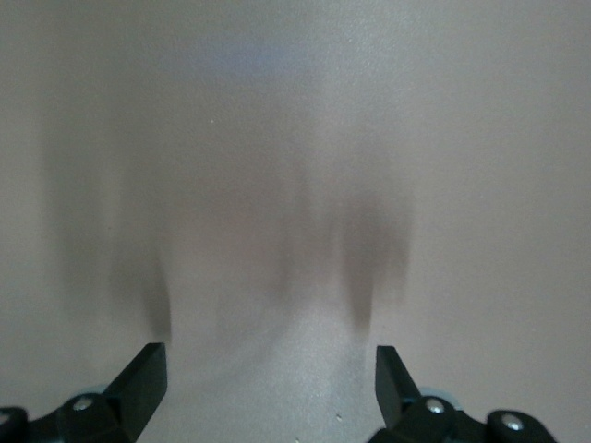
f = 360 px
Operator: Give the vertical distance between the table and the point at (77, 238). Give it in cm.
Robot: It's 0.0 cm up.
